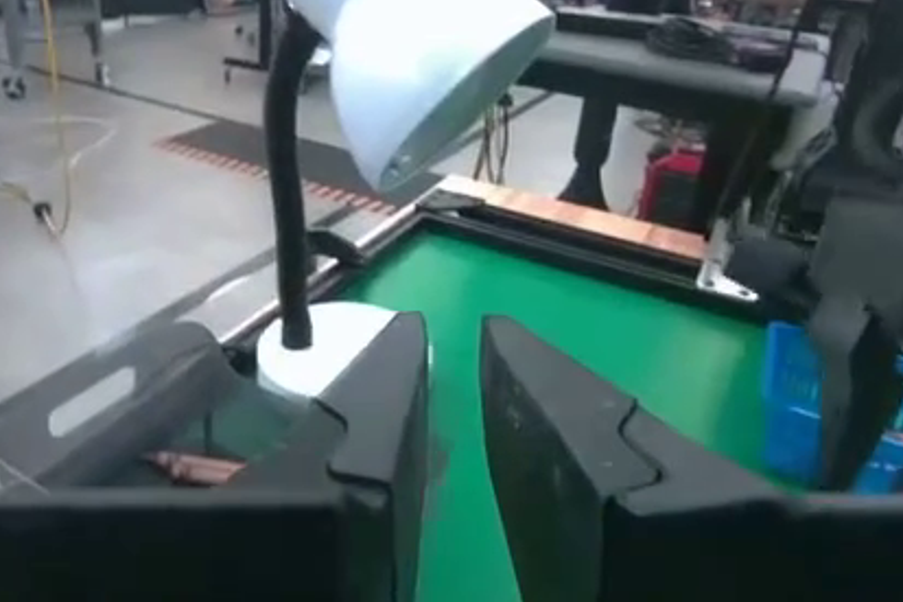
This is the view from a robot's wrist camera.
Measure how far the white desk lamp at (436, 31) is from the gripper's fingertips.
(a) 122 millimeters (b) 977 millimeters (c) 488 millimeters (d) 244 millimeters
d

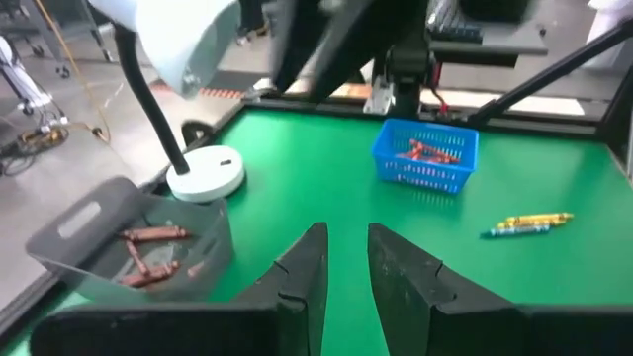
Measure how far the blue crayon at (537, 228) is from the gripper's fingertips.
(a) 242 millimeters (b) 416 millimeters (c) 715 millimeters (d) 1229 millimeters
b

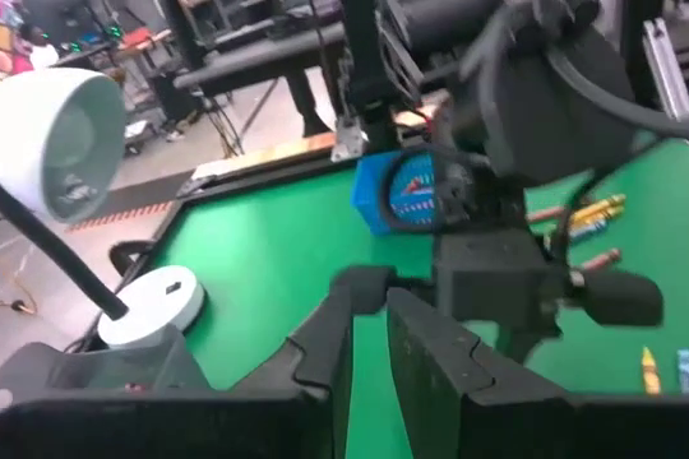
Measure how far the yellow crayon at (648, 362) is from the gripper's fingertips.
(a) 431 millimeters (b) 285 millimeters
b

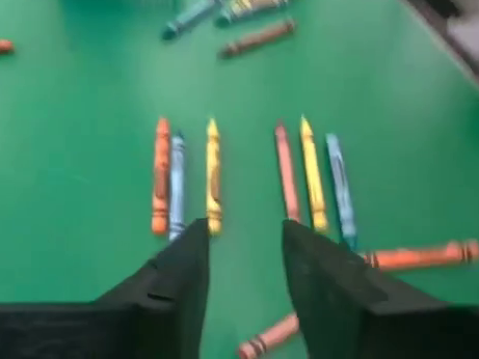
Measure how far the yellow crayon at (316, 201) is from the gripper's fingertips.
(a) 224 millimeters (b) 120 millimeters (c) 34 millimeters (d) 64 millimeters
b

